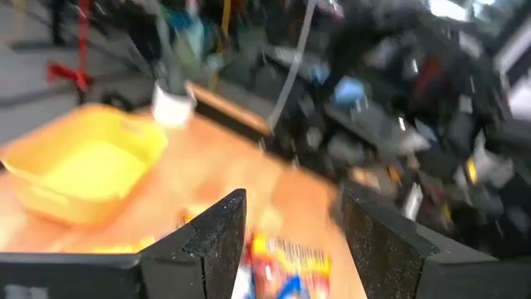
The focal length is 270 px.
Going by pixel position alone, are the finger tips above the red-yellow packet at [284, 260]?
yes

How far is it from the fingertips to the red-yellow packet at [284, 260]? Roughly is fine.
12 inches

